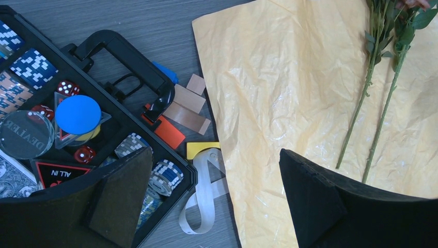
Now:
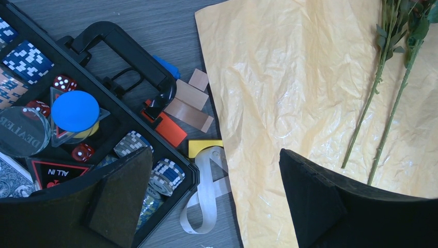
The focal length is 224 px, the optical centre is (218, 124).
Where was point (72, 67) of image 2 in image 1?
[75, 73]
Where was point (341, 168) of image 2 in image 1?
[336, 168]
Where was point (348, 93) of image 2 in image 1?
[340, 96]
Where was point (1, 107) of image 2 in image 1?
[7, 111]
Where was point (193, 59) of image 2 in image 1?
[190, 65]
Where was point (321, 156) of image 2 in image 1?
[316, 157]
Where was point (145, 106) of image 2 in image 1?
[145, 110]
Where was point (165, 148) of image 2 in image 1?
[164, 149]
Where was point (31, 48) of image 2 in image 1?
[37, 55]
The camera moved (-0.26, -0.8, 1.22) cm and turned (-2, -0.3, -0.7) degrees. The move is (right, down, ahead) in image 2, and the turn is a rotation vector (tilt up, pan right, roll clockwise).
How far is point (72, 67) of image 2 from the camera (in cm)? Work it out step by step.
Match in image 1: (75, 73)
Lens distortion: small
Without the rotation = (75, 73) rotated by (2, 0.3, 0.7) degrees = (76, 63)
Parallax in x = 76 - 72 = 4 px, too small to triangulate
Estimated depth: about 26.6 cm
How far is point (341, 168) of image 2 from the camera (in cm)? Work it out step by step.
Match in image 1: (336, 168)
Lens distortion: small
Without the rotation = (336, 168) rotated by (2, 0.3, 0.7) degrees = (336, 161)
Parallax in y = 161 - 168 = -7 px, too small to triangulate
Estimated depth: about 37.1 cm
